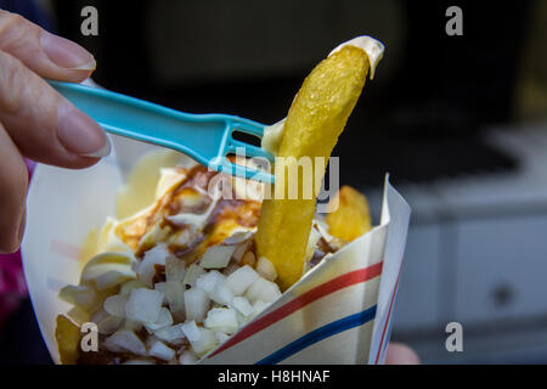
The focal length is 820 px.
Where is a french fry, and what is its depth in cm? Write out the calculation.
Pixel: (309, 140)
Edges: (282, 288), (348, 45)
Apparent size = sqrt((348 - 282)**2 + (288 - 45)**2) = 252 px
Physical size ~ 7.4 cm
Distance from the camera = focal length * physical size / apparent size = 820 * 7.4 / 252 = 24.1 cm
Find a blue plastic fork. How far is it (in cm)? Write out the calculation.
Pixel: (172, 128)
Edges: (50, 82), (271, 159)
Apparent size = sqrt((271 - 50)**2 + (159 - 82)**2) = 234 px
Physical size ~ 6.8 cm
Distance from the camera = focal length * physical size / apparent size = 820 * 6.8 / 234 = 23.8 cm
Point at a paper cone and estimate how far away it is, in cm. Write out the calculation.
Pixel: (277, 331)
Edges: (29, 225), (390, 313)
Apparent size = sqrt((390 - 29)**2 + (313 - 225)**2) = 372 px
Physical size ~ 11.0 cm
Distance from the camera = focal length * physical size / apparent size = 820 * 11.0 / 372 = 24.2 cm
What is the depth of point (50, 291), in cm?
28.6
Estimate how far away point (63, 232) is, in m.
0.30
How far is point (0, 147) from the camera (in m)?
0.21
